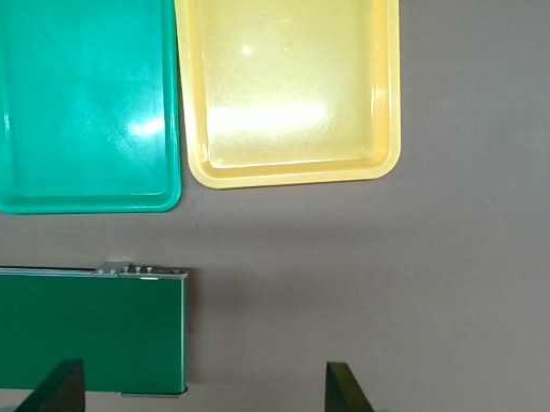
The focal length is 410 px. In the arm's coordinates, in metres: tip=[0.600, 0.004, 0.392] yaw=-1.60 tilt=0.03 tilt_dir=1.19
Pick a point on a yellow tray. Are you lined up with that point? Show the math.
Yellow tray: pixel (287, 71)
Spot straight below the gripper: (232, 235)
Offset right in the image ≈ 0.074 m
Offset up in the image ≈ 0.209 m
Image right, in the arm's axes = (cos(yaw), sin(yaw)) = (cos(-1.60), sin(-1.60)) = (-0.029, -1.000)
Image up, in the arm's axes = (-sin(yaw), cos(yaw)) = (1.000, -0.029)
Move = offset right · image right + offset up · image up = 0.074 · (-0.029, -1.000) + 0.209 · (1.000, -0.029) = (0.207, -0.080) m
Target = tip + move = (0.600, 0.004) + (0.207, -0.080) = (0.807, -0.076) m
Distance to move = √(0.207² + (-0.080)²) = 0.222 m
Lined up (within 0.02 m)? 0.222 ≥ 0.02, so no
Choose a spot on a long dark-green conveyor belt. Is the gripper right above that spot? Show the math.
Long dark-green conveyor belt: pixel (32, 327)
Spot straight below the gripper: (232, 235)
Offset right in the image ≈ -0.246 m
Offset up in the image ≈ -0.102 m
Image right, in the arm's axes = (cos(yaw), sin(yaw)) = (cos(-1.60), sin(-1.60)) = (-0.029, -1.000)
Image up, in the arm's axes = (-sin(yaw), cos(yaw)) = (1.000, -0.029)
Move = offset right · image right + offset up · image up = -0.246 · (-0.029, -1.000) + (-0.102) · (1.000, -0.029) = (-0.095, 0.249) m
Target = tip + move = (0.600, 0.004) + (-0.095, 0.249) = (0.505, 0.253) m
Distance to move = √((-0.095)² + 0.249²) = 0.267 m
Lined up (within 0.02 m)? 0.267 ≥ 0.02, so no
